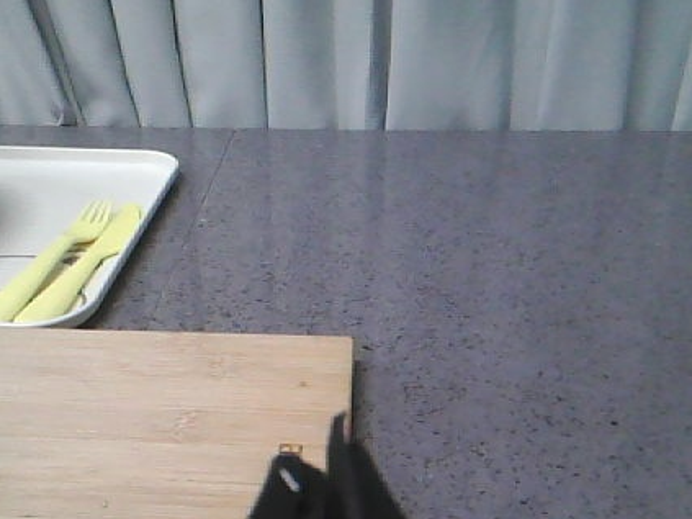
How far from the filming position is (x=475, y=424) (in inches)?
14.85

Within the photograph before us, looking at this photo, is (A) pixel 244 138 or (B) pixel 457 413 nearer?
(B) pixel 457 413

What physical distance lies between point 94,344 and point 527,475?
217 millimetres

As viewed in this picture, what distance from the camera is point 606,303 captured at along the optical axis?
18.76 inches

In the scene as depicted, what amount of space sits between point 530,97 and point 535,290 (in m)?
0.294

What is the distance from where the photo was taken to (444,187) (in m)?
0.628

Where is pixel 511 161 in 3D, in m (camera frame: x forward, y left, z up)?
(0.677, -0.136, 0.081)

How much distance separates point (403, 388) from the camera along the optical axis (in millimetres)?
401

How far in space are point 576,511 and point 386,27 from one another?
0.482m

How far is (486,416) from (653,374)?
0.096 metres

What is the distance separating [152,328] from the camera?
0.446m

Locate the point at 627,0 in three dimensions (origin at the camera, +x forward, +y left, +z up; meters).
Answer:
(0.678, -0.227, 0.208)

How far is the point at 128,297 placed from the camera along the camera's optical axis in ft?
1.562

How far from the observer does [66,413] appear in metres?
0.352

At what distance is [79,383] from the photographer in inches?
14.63

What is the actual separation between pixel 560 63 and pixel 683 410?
1.307ft

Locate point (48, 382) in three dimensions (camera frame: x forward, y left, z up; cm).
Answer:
(37.1, 14.0, -5.8)

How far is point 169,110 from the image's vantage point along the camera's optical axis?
0.746m

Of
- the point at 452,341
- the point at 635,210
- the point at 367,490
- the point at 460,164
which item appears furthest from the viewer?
the point at 460,164

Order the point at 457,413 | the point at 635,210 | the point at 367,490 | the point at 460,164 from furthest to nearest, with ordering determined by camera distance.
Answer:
1. the point at 460,164
2. the point at 635,210
3. the point at 457,413
4. the point at 367,490

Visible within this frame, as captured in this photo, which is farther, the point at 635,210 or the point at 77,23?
the point at 77,23

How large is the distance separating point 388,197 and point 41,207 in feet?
0.842

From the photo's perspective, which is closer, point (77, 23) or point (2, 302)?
point (2, 302)
